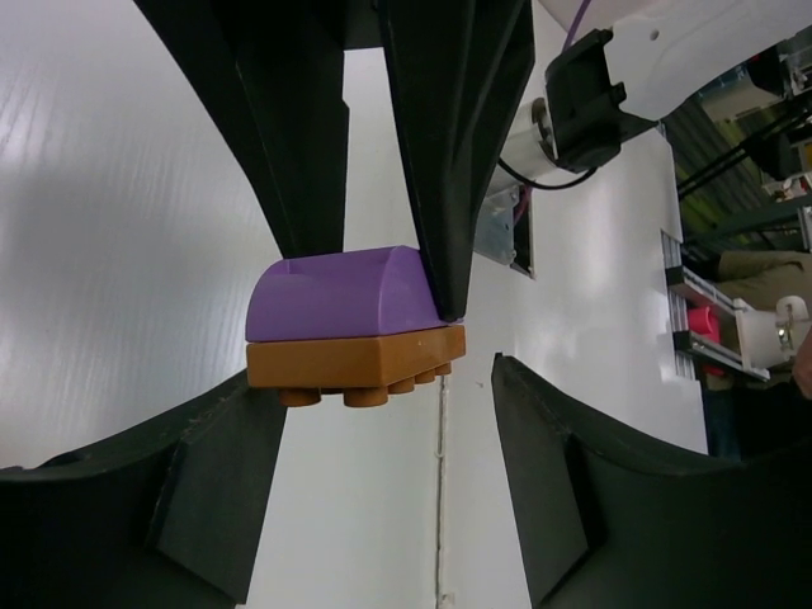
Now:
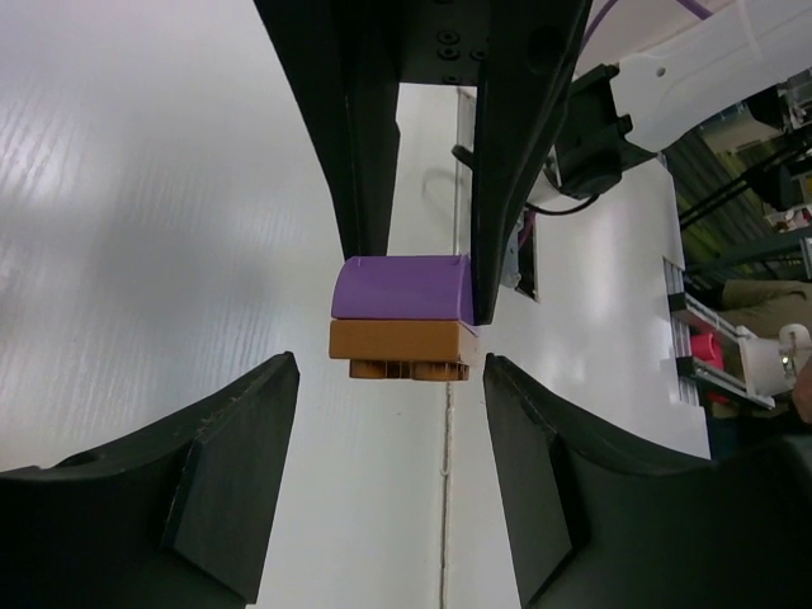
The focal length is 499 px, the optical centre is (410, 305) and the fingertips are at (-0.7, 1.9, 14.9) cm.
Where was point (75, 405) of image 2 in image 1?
[50, 399]
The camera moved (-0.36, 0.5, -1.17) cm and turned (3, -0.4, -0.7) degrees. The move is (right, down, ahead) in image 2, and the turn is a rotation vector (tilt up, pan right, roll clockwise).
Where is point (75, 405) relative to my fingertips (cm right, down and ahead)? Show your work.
Match in image 1: (50, 399)
Lens distortion: small
With the camera's turn undone = (50, 399) rotated by (-3, 0.4, 0.7) degrees = (50, 421)
Parallax in x = 50 - 75 = -25 px
Pixels from centre = 50 - 410 = -360 px
Depth = (focal length * move right - pixels from centre * move ahead) / parallax = (499 * (-0.36) - (-360) * (-1.17)) / (-25) = (-179.64 - 421.2) / (-25) = -600.84 / (-25) = 24.0 cm
Right of the camera ~ -16.4 cm
Down from the camera ~ 4.9 cm
From the fingertips = (right, down, depth) - fingertips = (-16.4, 4.9, 24.0) - (-0.7, 1.9, 14.9) = (-15.7, 3.0, 9.1) cm
Between the fingers? no
